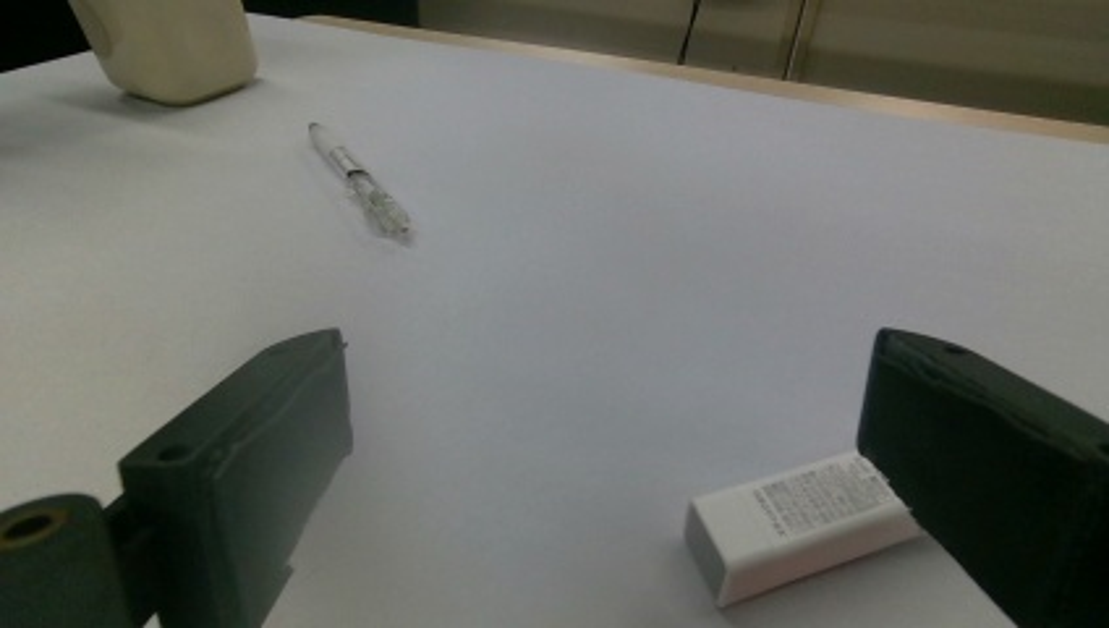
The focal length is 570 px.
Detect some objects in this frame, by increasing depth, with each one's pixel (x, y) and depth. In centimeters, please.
1. white rectangular box: [754, 537], 12.7 cm
2. clear plastic pen: [391, 218], 26.9 cm
3. beige plastic container: [158, 51], 36.1 cm

